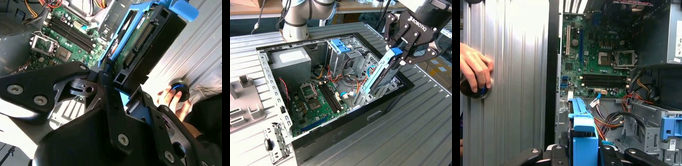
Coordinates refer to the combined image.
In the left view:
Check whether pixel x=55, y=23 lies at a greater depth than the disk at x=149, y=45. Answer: yes
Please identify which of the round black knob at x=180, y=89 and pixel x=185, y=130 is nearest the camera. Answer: pixel x=185, y=130
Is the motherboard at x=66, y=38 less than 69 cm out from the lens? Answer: yes
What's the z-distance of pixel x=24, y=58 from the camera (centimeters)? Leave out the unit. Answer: 41.9
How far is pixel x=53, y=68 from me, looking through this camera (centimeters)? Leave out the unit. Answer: 9.3
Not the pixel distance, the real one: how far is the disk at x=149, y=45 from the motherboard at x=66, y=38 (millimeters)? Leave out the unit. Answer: 346
